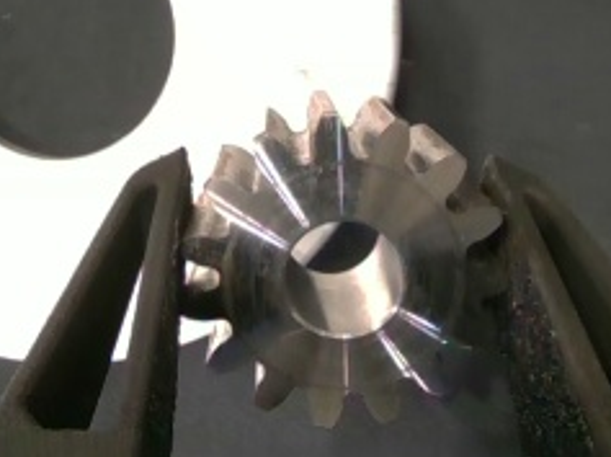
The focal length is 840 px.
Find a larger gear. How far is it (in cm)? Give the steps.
Pixel: (362, 295)
Endpoints: (291, 390), (383, 103)
Size in the image = √((383 − 291)² + (390 − 103)²) = 301 px
Physical size ≈ 4.0 cm
Distance = focal length × physical size ÷ size in the image = 840 × 4.0 ÷ 301 = 11.2 cm
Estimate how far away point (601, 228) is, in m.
0.184
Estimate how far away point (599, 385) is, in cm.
8.3
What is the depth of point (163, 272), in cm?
9.6
